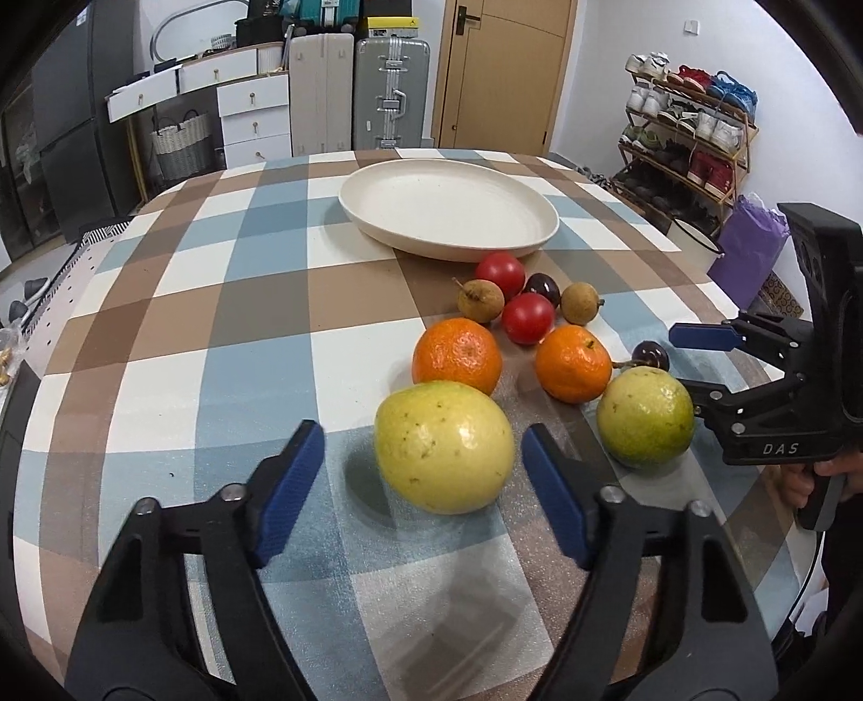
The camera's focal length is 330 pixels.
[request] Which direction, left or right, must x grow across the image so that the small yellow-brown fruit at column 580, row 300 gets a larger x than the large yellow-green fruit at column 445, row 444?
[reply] Right.
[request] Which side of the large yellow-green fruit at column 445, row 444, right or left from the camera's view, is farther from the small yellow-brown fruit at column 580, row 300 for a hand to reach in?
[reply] Left.
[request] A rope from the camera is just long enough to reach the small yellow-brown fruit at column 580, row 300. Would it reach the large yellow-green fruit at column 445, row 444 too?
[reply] Yes.
